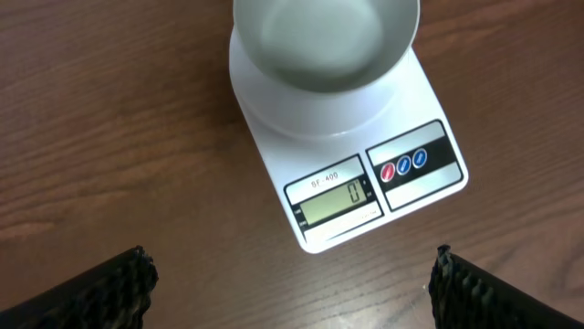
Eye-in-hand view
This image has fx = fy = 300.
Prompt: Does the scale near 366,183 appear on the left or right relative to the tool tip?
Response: right

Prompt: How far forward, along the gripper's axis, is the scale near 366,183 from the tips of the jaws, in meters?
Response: 0.141

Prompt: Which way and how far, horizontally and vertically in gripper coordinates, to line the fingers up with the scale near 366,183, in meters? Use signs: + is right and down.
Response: (0.059, 0.048)

